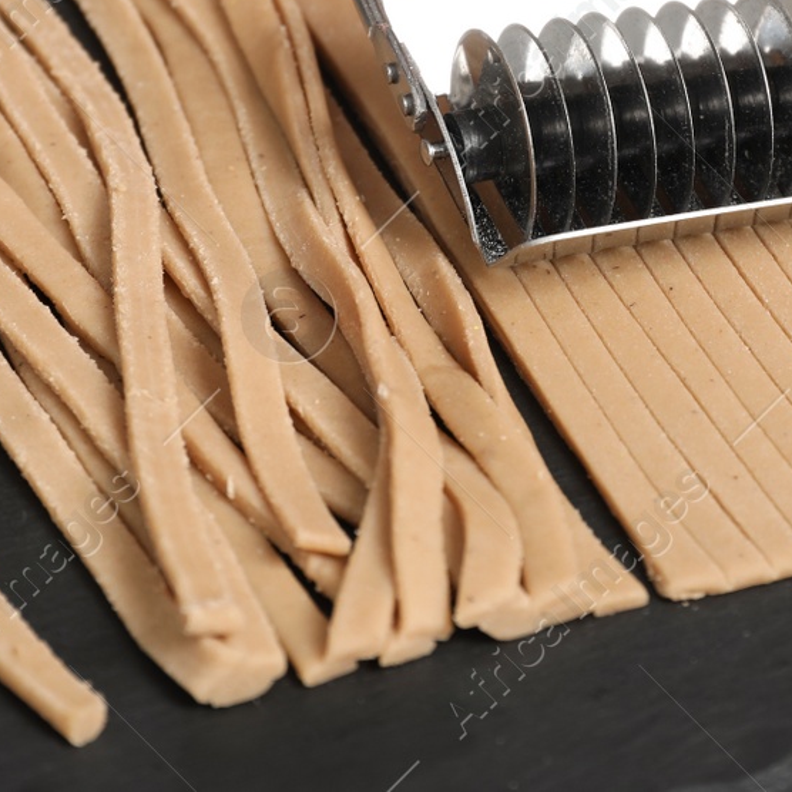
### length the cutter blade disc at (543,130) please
Roughly 0.031 m at its longest.

